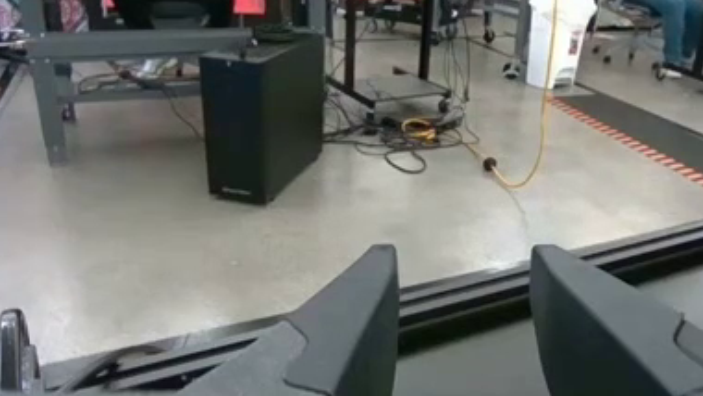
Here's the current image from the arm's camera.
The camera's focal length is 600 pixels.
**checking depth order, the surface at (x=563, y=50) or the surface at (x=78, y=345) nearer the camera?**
The surface at (x=78, y=345)

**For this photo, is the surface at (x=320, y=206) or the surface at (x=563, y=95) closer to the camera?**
The surface at (x=320, y=206)

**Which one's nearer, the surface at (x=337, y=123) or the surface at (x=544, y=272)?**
The surface at (x=544, y=272)

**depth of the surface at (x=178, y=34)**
2.29m

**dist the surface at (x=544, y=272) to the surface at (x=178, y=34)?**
2.38m

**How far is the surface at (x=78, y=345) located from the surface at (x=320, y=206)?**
0.95m

